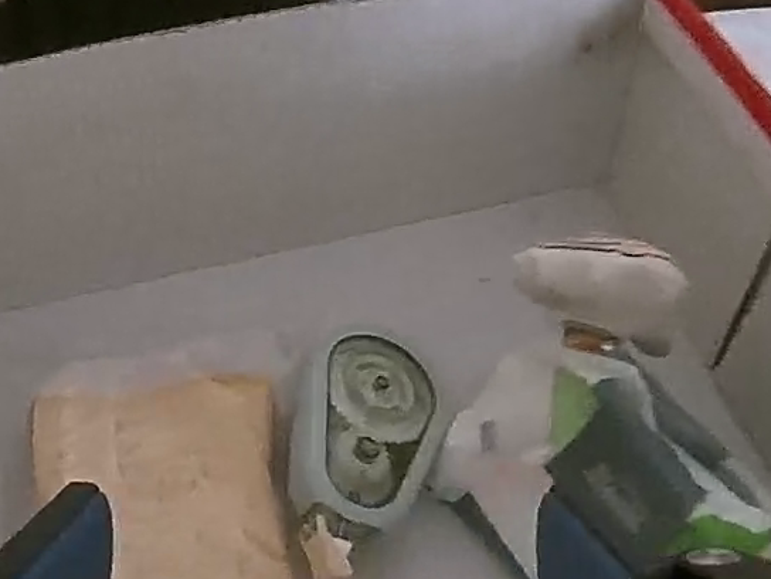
Operator: What's the grasp width for the item located at 601,285? Use mm. Tell me briefly.
Robot: About 27mm, judging by the image.
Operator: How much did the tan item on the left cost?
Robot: Can't tell from the photo.
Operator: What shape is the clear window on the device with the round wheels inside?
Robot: It is a rounded oval, a bit like an egg.
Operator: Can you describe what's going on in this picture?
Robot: A few items are lying in a pale box with a red edge at the upper right. There is a tan, rectangular item on the left, a pale green device with wheels behind a window in the middle, and a crumpled white, green and dark grey package on the right with a whitish, rounded object above it. Two dark blue gripper fingertips poke in from the bottom of the view.
Operator: What's the range from the camera to the item located at 601,285? Use mm. Tell me briefly.
Robot: 293mm from the camera.
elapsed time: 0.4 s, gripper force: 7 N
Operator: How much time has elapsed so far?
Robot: The elapsed time is 0.4 s.
Operator: So how far is the small light green tape roller located at 374,434 from the item located at 601,285? Use mm. Tell me briefly.
Robot: Close to 81mm.
